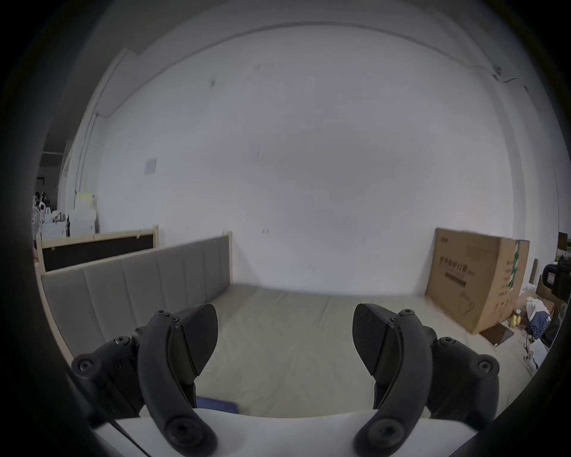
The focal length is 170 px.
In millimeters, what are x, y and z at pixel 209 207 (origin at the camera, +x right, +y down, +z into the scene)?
(-597, -166, 1223)

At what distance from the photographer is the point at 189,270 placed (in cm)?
74.4

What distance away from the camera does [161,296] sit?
0.549 metres

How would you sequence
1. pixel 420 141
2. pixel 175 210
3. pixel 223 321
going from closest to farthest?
pixel 223 321, pixel 420 141, pixel 175 210

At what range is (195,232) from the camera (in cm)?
126.2

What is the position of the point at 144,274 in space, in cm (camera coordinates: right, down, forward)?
(-53.8, 17.3, 48.0)

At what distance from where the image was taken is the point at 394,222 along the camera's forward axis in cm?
98.4

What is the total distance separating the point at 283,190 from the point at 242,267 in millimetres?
629

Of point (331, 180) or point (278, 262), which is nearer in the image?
point (331, 180)

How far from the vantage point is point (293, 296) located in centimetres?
103.4

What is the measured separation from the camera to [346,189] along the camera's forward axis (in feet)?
3.383

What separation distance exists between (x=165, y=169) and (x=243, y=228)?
3.396 ft

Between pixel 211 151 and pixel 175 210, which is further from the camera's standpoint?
pixel 175 210

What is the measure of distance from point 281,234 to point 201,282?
594mm

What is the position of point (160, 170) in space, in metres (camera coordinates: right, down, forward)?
(-1.254, -0.580, 1.309)

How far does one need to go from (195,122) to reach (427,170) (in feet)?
6.444

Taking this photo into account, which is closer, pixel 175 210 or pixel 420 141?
pixel 420 141

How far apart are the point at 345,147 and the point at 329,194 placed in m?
0.346

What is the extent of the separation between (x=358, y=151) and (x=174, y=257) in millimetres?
1233

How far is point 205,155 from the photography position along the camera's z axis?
120.2 cm

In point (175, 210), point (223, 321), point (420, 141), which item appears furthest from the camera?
point (175, 210)

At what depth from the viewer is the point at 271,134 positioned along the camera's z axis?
109.1cm

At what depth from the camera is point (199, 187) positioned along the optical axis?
1.231 metres
